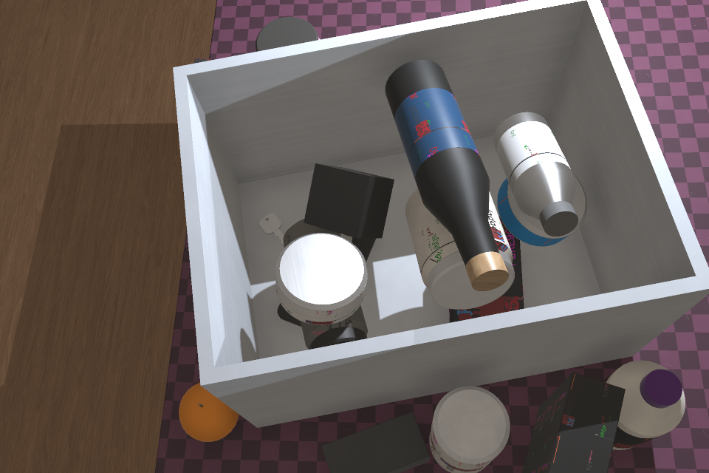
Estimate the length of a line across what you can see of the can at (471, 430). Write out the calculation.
Actual size ≈ 6.5 cm
Endpoints: (432, 423), (508, 438)
Apparent size = sqrt((508 - 432)^2 + (438 - 423)^2) = 77 px
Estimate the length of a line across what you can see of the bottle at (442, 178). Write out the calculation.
Actual size ≈ 5.8 cm
Endpoints: (417, 187), (483, 164)
Apparent size = sqrt((483 - 417)^2 + (187 - 164)^2) = 70 px
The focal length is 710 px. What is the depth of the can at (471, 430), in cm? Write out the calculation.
Depth = focal length * actual size / apparent size = 710 * 6.5 / 77 = 59.9 cm
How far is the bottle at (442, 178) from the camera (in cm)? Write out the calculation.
Depth = focal length * actual size / apparent size = 710 * 5.8 / 70 = 58.8 cm
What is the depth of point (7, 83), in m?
1.811
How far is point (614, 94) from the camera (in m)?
0.633
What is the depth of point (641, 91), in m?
0.866
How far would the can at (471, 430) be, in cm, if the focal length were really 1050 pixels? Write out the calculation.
Depth = focal length * actual size / apparent size = 1050 * 6.5 / 77 = 88.6 cm
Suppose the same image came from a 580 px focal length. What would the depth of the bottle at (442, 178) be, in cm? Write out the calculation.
Depth = focal length * actual size / apparent size = 580 * 5.8 / 70 = 48.1 cm
